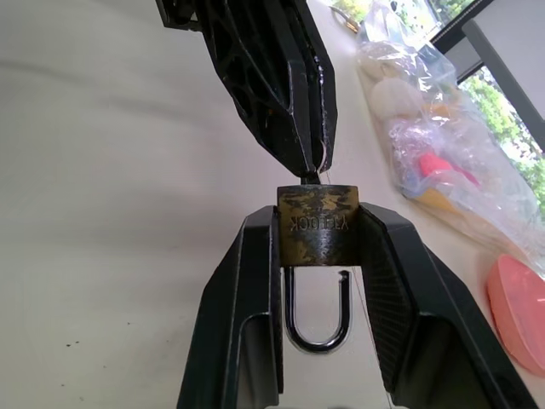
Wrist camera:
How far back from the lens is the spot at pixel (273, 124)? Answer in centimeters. 10.5 cm.
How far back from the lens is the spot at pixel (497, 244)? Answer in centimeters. 40.7 cm.
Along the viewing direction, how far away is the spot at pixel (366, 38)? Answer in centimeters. 53.4 cm.
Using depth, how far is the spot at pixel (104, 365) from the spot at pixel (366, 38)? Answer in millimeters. 562 mm.
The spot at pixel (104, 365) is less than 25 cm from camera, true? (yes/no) Yes.
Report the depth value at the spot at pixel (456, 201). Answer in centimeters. 38.3 cm.
